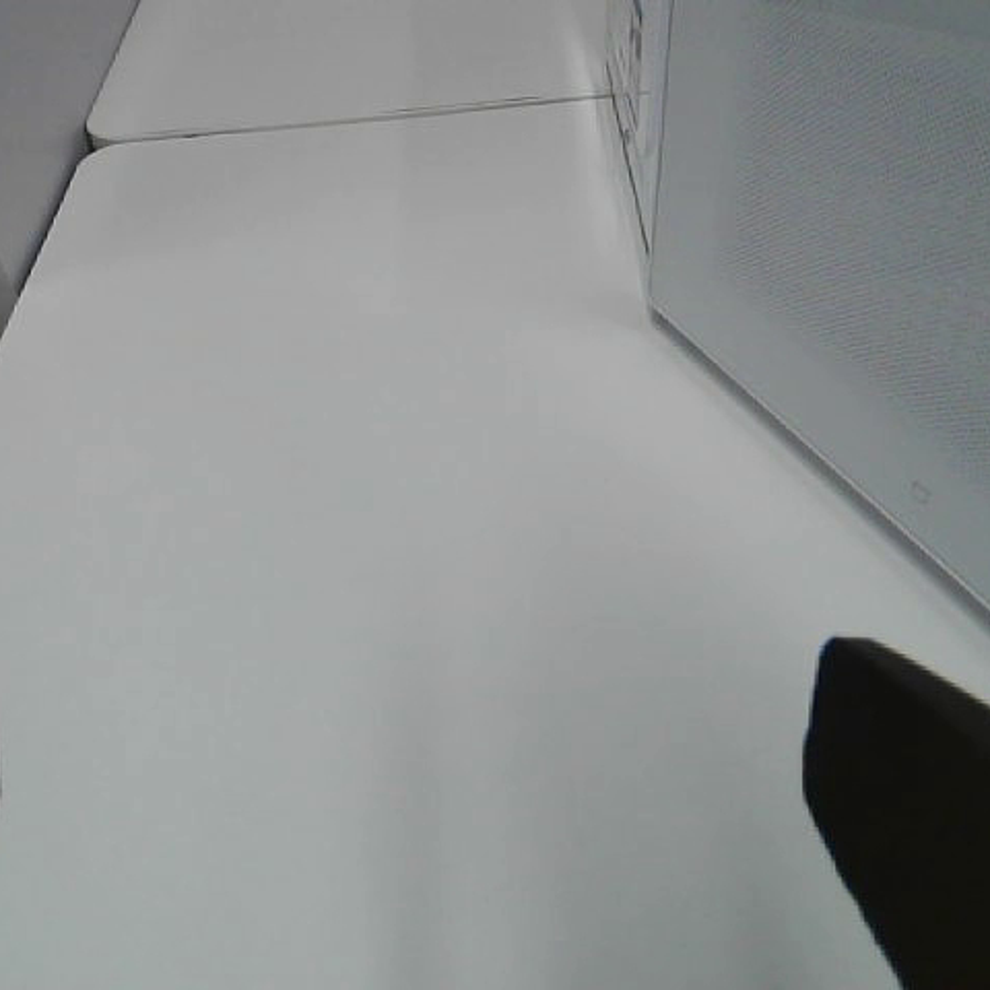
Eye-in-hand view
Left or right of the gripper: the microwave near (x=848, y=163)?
Right
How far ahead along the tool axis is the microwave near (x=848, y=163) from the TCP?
Roughly 11 inches
